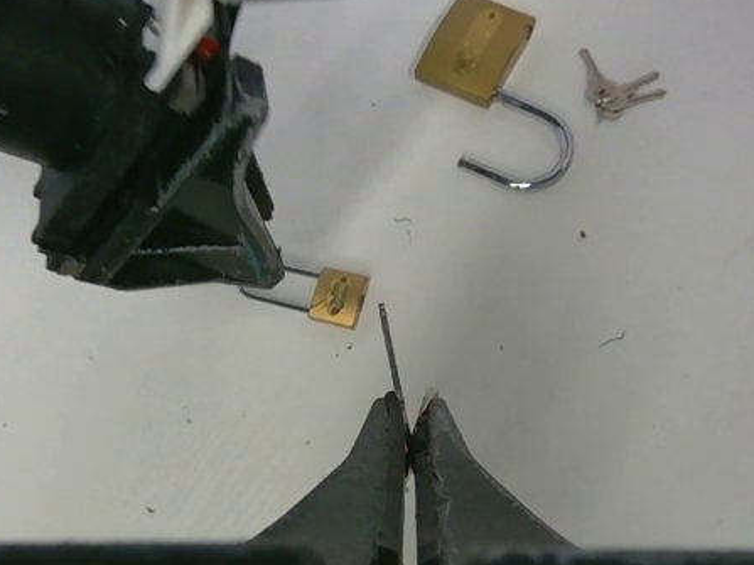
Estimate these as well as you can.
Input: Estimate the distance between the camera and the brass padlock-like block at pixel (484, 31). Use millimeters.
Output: 444 millimeters.
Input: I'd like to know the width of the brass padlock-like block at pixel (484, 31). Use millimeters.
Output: 54 millimeters.
